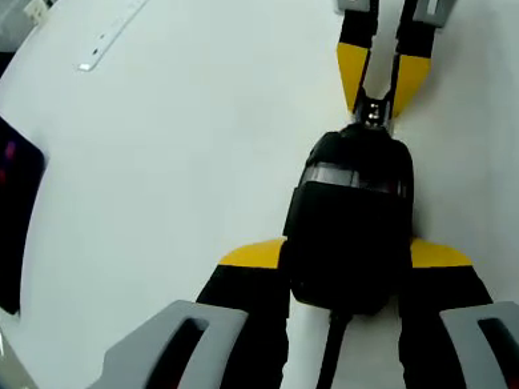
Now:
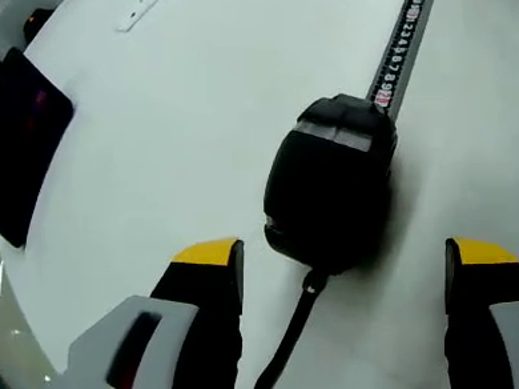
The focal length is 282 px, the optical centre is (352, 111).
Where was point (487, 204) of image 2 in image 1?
[494, 211]
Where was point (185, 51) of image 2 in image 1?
[153, 89]
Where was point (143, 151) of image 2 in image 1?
[122, 203]
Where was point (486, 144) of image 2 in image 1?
[483, 152]
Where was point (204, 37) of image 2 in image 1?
[171, 72]
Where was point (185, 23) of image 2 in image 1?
[149, 58]
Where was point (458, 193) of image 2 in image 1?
[464, 206]
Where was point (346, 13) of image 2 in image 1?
[319, 33]
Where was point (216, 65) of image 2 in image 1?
[188, 102]
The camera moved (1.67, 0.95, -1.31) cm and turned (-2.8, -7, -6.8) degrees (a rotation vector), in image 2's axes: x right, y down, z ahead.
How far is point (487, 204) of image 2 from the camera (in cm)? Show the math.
In image 1: (494, 211)
Lens distortion: too large to triangulate
Estimated depth ~ 17.8 cm
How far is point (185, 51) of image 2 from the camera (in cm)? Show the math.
In image 1: (153, 89)
Lens distortion: too large to triangulate
Estimated depth ~ 26.8 cm
